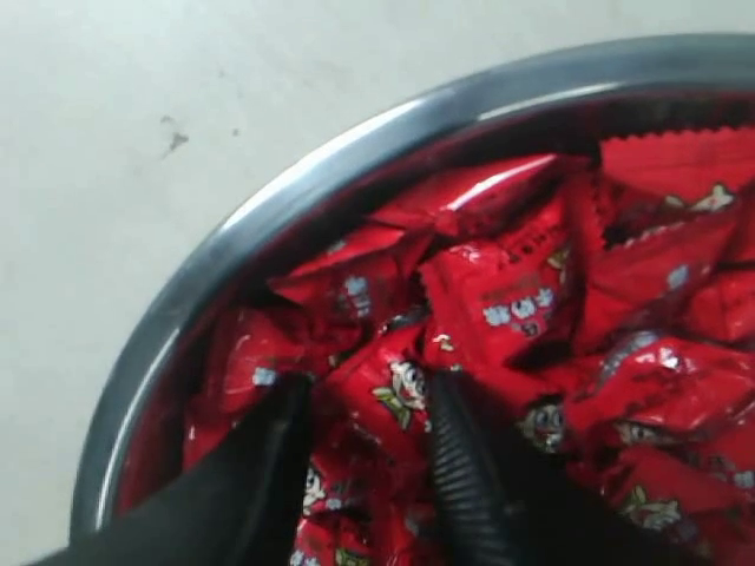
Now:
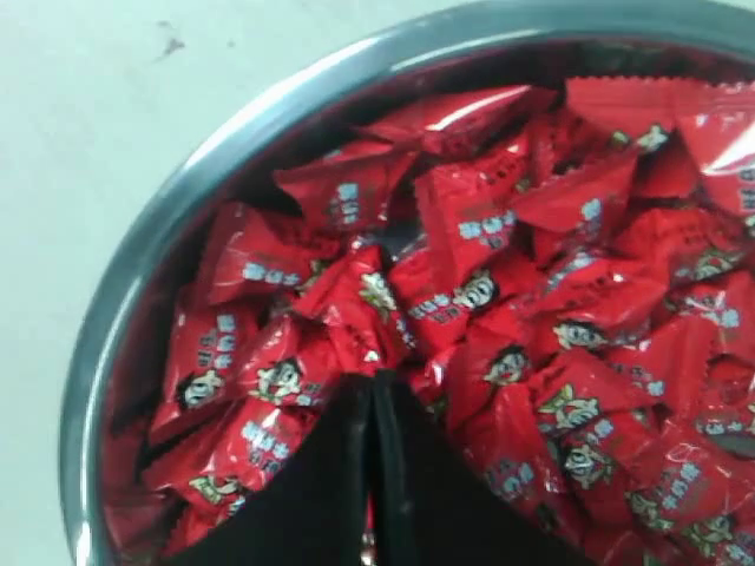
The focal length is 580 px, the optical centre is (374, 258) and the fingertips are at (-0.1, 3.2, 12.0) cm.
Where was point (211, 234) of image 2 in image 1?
[215, 341]
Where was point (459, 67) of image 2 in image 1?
[477, 140]
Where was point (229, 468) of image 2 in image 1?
out of view
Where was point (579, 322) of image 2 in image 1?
[645, 425]
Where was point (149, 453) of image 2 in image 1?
out of view
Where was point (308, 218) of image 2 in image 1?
[317, 316]
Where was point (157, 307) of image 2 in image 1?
[164, 423]
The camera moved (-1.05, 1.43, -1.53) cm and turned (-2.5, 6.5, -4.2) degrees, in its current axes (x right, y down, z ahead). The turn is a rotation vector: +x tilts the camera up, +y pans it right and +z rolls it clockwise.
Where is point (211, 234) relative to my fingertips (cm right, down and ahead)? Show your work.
Same point in image 1: (215, 341)
Lens distortion: small
Corrected for the turn = (215, 341) rotated by (2.5, -6.5, 4.2) degrees = (138, 303)
Parallax in x = 138 - 211 = -73 px
Pixels from centre = 138 - 374 = -236 px
Depth = (focal length × move right - pixels from centre × move ahead) / parallax = (580 × (-1.05) - (-236) × (-1.53)) / (-73) = (-609 - 361.08) / (-73) = -970.08 / (-73) = 13.3 cm
Right of the camera = (x - centre x) × depth / focal length = (211 - 374) × 13.3 / 580 = -3.7 cm
Down from the camera = (y - centre y) × depth / focal length = (234 - 258) × 13.3 / 580 = -0.6 cm
From the fingertips = (right, down, depth) - fingertips = (-3.7, -0.6, 13.3) - (-0.1, 3.2, 12.0) = (-3.6, -3.8, 1.3) cm
If I closed now, would that point be between the fingertips? no
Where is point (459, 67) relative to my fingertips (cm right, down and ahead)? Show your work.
Same point in image 1: (477, 140)
Lens distortion: small
Corrected for the turn = (477, 140) rotated by (2.5, -6.5, 4.2) degrees = (420, 121)
Parallax in y = 121 - 67 = 54 px
Pixels from centre = 121 - 258 = -137 px
Depth = (focal length × move down - pixels from centre × move ahead) / parallax = (580 × 1.43 - (-137) × (-1.53)) / 54 = (829.4 - 209.61) / 54 = 619.79 / 54 = 11.5 cm
Right of the camera = (x - centre x) × depth / focal length = (459 - 374) × 11.5 / 580 = 1.7 cm
Down from the camera = (y - centre y) × depth / focal length = (67 - 258) × 11.5 / 580 = -3.8 cm
From the fingertips = (right, down, depth) - fingertips = (1.7, -3.8, 11.5) - (-0.1, 3.2, 12.0) = (1.8, -7.0, -0.5) cm
If I closed now, would that point be between the fingertips? no
